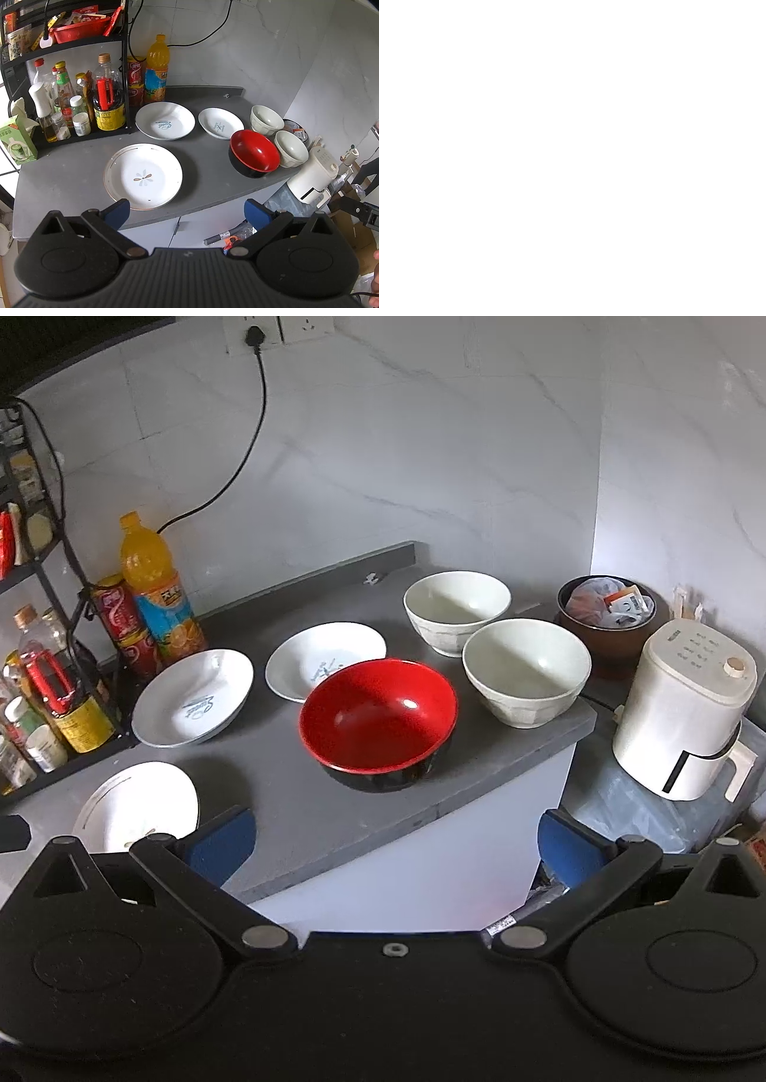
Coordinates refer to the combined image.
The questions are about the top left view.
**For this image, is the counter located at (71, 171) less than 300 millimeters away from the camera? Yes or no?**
No.

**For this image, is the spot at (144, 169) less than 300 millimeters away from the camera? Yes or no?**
No.

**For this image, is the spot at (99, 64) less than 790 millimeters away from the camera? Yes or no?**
Yes.

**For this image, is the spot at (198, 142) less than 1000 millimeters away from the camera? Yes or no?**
Yes.

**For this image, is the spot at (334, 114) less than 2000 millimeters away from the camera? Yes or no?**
Yes.

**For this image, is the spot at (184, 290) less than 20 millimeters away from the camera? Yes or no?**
No.

